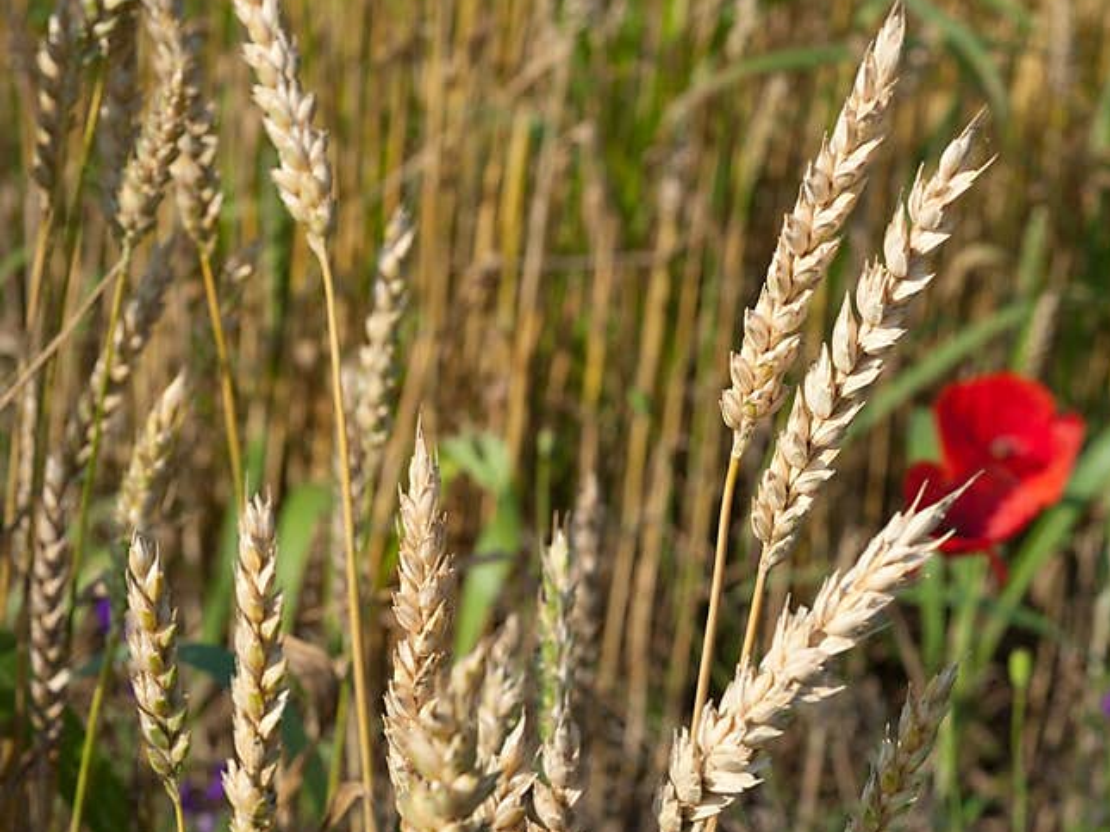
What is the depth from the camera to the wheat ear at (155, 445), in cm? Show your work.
Edges: (182, 371), (119, 537)
Real size parallel to the image plane ≈ 3.9 cm
Apparent size = √((182 - 119)² + (537 - 371)²) = 178 px
Focal length ≈ 5880 px
Depth = focal length · real size / apparent size = 5880 · 3.9 / 178 = 128.8 cm
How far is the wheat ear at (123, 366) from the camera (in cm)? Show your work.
Edges: (174, 237), (69, 465)
Real size parallel to the image plane ≈ 5.6 cm
Apparent size = √((174 - 69)² + (465 - 237)²) = 251 px
Depth = focal length · real size / apparent size = 5880 · 5.6 / 251 = 131.2 cm
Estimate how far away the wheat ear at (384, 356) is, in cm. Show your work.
Edges: (400, 204), (357, 507)
Real size parallel to the image plane ≈ 6.8 cm
Apparent size = √((400 - 357)² + (507 - 204)²) = 306 px
Depth = focal length · real size / apparent size = 5880 · 6.8 / 306 = 130.7 cm
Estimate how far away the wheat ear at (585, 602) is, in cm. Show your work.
Edges: (585, 474), (585, 701)
Real size parallel to the image plane ≈ 5.5 cm
Apparent size = 701 - 474 = 227 px
Depth = focal length · real size / apparent size = 5880 · 5.5 / 227 = 142.5 cm
